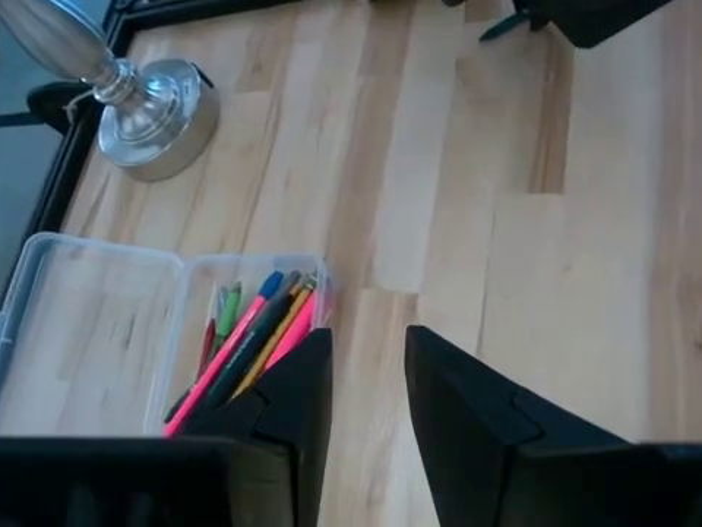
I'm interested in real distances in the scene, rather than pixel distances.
| pixel <689, 390> to pixel <423, 139> straight line | 24.2 cm |
| camera-to-pixel <440, 37> distance | 41.2 cm |
| pixel <484, 169> distance to camera | 35.6 cm |
| pixel <484, 169> / pixel <141, 423> distance | 34.2 cm |
| estimated 3D distance, pixel <429, 188> to pixel <473, 62> | 11.6 cm |
| farther item, pixel <429, 188> vs pixel <689, 390> | Pixel <429, 188> |
| pixel <473, 62> distance from viewpoint | 39.2 cm |
